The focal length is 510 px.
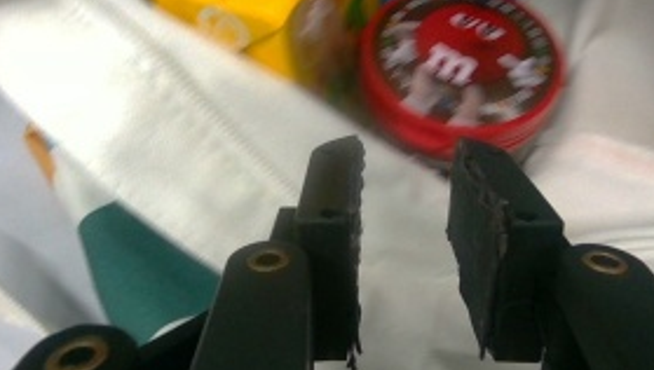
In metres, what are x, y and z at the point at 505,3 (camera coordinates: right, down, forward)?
(0.061, -0.062, 0.169)

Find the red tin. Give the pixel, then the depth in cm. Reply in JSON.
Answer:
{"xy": [465, 66], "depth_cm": 15.4}

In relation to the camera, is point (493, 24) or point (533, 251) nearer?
point (533, 251)

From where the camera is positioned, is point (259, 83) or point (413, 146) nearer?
point (259, 83)

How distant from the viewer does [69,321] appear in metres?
0.200

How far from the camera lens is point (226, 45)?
13.0 centimetres

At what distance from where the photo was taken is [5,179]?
233 millimetres

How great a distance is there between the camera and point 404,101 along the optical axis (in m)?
0.151

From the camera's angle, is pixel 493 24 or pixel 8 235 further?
pixel 8 235

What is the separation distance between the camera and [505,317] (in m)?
0.072

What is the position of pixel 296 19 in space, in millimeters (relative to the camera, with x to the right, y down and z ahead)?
(-8, -42, 128)

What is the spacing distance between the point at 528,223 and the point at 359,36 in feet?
0.404

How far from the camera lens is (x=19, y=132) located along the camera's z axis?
0.245 meters

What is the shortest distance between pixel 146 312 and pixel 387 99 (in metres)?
0.105

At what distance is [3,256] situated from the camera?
21.4 cm

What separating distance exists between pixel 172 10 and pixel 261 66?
0.027 m

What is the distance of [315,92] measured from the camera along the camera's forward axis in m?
0.156

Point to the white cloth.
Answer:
(212, 111)

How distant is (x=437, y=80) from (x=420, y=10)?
0.102ft
